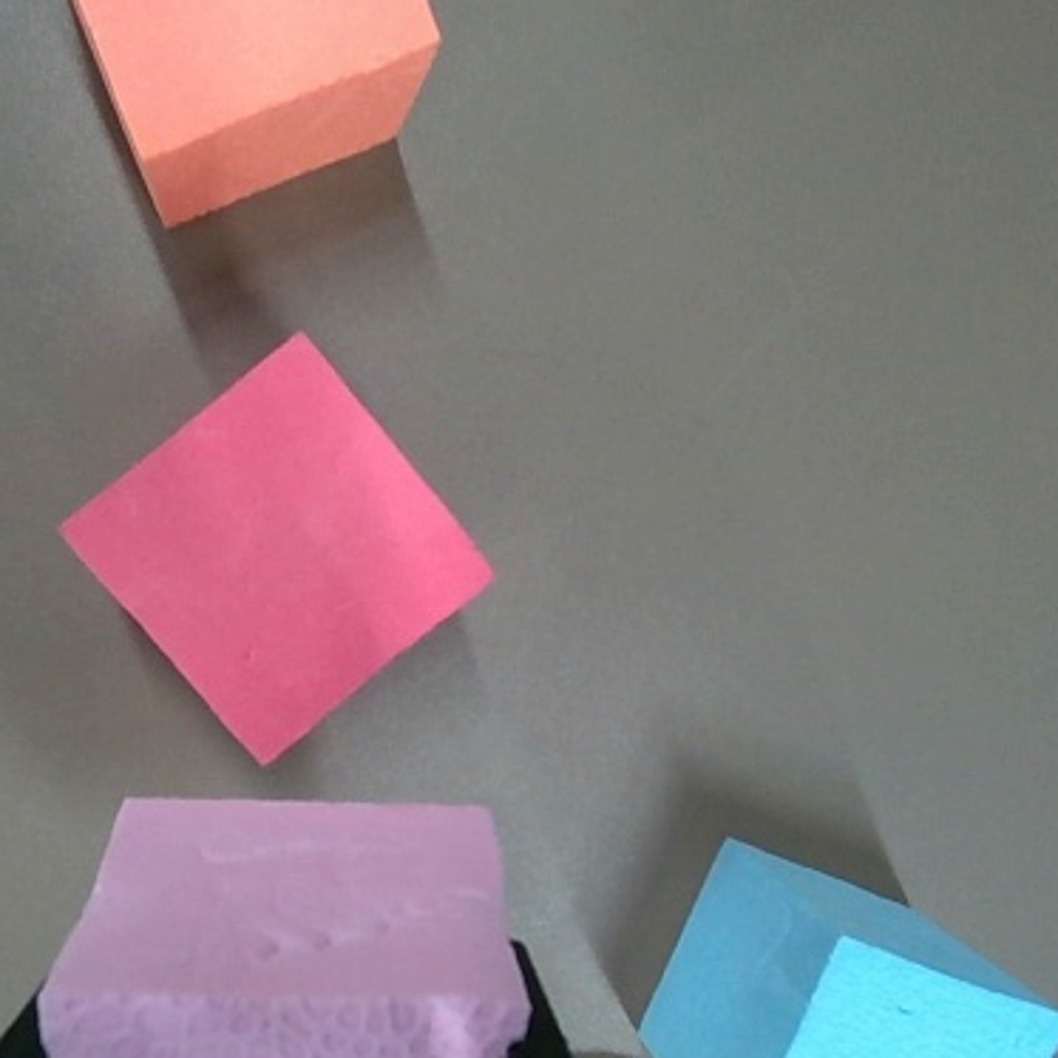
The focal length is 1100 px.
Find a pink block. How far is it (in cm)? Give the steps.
Position in the image: (279, 548)
Edges: (181, 431), (376, 671)
Size in the image = √((376 − 181)² + (671 − 431)²) = 309 px
True size ≈ 5.9 cm
Distance from the camera = focal length × true size / size in the image = 1100 × 5.9 / 309 = 21.0 cm
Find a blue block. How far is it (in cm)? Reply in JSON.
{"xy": [806, 988], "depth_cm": 23.7}
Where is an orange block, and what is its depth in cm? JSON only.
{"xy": [265, 52], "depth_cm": 19.8}
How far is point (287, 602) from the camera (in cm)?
21.1
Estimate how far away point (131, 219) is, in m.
0.256
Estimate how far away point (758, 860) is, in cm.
27.7
